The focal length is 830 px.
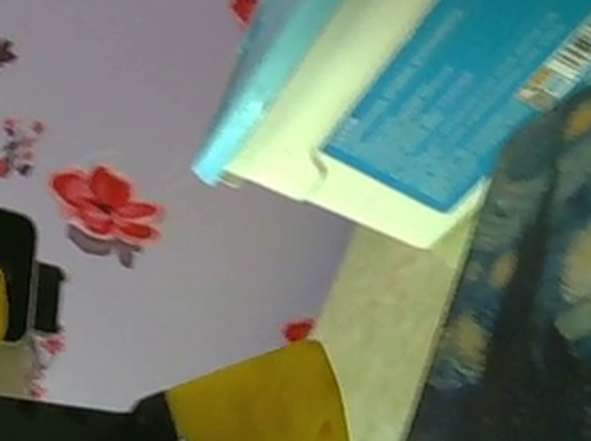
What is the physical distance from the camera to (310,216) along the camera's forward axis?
881 mm

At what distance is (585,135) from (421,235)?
0.29m

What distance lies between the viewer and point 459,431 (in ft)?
0.97

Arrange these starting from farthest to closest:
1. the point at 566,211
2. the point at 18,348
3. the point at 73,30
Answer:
the point at 73,30
the point at 566,211
the point at 18,348

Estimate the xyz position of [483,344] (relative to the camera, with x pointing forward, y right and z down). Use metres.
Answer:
(0.313, 0.067, 0.045)

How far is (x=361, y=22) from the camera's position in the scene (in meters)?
0.48

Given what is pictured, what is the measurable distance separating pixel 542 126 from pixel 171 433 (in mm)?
213

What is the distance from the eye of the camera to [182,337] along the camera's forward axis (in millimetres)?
809

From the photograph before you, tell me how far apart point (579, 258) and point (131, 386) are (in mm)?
574

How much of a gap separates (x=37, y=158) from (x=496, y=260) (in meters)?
0.57

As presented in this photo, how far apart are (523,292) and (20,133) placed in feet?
2.00

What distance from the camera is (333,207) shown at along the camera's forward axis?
59.5 centimetres

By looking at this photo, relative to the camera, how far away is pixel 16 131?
2.603 feet

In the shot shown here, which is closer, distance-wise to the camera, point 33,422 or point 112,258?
point 33,422

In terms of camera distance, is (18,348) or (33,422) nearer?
(33,422)

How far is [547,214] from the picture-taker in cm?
31.9

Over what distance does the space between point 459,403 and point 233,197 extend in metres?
0.57

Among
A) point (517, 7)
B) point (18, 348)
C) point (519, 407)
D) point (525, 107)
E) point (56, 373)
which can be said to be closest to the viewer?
point (18, 348)

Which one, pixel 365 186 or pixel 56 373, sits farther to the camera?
pixel 56 373

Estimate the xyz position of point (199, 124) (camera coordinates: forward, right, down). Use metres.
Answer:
(0.861, -0.101, -0.099)

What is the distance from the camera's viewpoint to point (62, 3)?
0.84 meters

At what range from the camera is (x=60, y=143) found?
807 millimetres

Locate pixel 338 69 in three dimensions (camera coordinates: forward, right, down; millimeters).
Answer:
(504, 24, -89)
